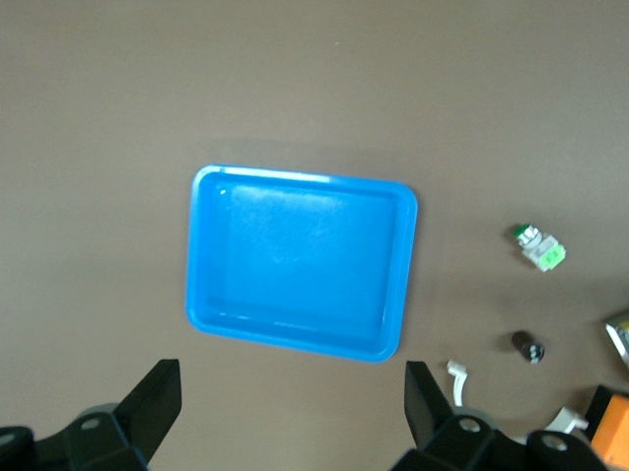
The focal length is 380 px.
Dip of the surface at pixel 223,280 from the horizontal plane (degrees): 1 deg
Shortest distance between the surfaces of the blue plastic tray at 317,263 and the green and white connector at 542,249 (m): 0.129 m
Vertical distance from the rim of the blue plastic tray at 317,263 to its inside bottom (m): 0.027 m
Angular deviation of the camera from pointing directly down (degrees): 12 deg
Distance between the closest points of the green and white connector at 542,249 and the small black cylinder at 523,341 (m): 0.092 m
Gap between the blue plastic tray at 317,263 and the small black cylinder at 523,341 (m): 0.157 m
